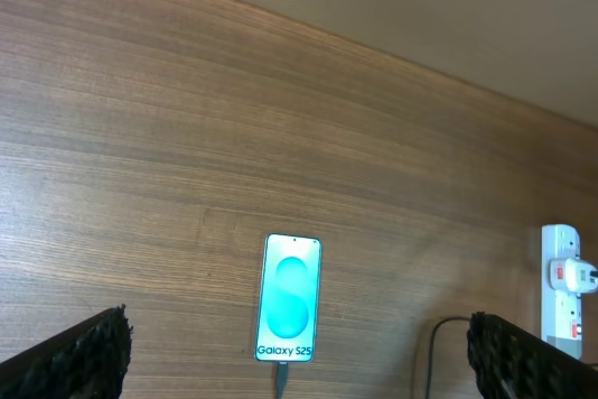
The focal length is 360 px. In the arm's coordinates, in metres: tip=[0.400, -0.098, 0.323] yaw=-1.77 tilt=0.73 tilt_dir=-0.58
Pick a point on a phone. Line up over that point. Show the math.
Phone: pixel (291, 252)
Going straight down, the gripper lands at: (209, 291)
Error right in the picture ≈ 0.094 m
Error up in the picture ≈ 0.046 m
Picture right, in the arm's axes = (cos(yaw), sin(yaw)) = (cos(-1.77), sin(-1.77)) = (-0.198, -0.980)
Picture up, in the arm's axes = (-sin(yaw), cos(yaw)) = (0.980, -0.198)
Move = error right × picture right + error up × picture up = 0.094 × (-0.198, -0.980) + 0.046 × (0.980, -0.198) = (0.026, -0.101) m
Goal = tip + move = (0.400, -0.098) + (0.026, -0.101) = (0.426, -0.199) m
Distance to move = √(0.026² + (-0.101)²) = 0.104 m
Lined up to begin with (within 0.02 m)? 0.104 ≥ 0.02, so no
